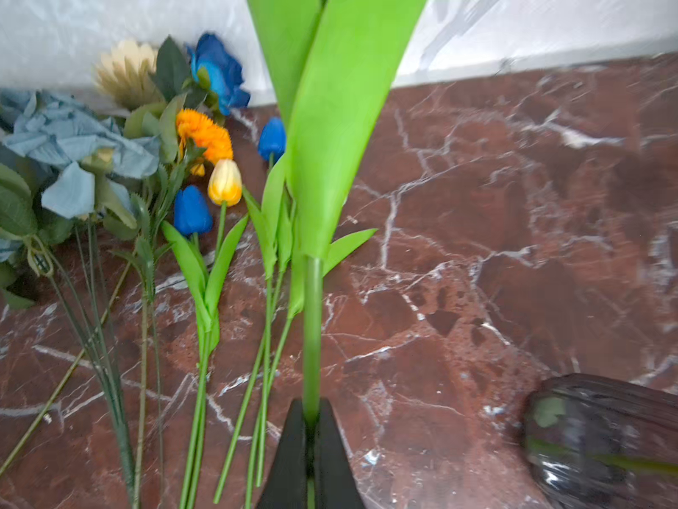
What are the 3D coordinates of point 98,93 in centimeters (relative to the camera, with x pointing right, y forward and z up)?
(-29.2, 31.9, 18.3)

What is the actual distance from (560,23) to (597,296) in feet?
1.077

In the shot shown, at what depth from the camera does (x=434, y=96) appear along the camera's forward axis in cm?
36.6

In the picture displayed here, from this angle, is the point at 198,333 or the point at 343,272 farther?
the point at 343,272

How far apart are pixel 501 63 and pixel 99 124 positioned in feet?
1.570

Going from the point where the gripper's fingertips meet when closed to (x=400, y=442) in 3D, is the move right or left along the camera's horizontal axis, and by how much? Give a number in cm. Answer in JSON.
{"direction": "right", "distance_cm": 6.0}

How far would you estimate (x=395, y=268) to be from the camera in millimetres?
294

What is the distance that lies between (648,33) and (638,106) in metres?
0.143

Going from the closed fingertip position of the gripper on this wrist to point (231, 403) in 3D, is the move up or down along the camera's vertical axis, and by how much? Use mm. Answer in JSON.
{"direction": "down", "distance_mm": 72}

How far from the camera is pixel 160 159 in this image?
258 millimetres

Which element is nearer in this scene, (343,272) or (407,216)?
(343,272)

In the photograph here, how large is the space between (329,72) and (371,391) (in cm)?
25.1

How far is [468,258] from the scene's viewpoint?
0.304m

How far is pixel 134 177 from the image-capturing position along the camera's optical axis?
23.4cm

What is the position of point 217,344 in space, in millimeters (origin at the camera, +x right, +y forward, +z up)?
(-114, 256, -78)

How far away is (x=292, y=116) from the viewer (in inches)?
2.39

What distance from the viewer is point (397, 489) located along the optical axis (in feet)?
0.779

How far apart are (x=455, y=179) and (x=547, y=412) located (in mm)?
220

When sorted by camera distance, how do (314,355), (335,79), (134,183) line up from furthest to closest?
(134,183)
(314,355)
(335,79)

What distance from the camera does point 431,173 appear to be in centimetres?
33.1

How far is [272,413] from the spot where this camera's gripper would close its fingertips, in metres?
0.177

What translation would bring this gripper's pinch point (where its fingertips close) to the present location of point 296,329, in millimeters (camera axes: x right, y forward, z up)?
(-31, 173, -16)

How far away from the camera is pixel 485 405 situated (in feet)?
0.865

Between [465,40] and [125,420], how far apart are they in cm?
53.0

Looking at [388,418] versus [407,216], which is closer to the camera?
[388,418]

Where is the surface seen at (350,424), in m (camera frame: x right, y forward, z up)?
(0.009, 0.248, -0.137)

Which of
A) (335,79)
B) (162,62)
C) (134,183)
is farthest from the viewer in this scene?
(162,62)
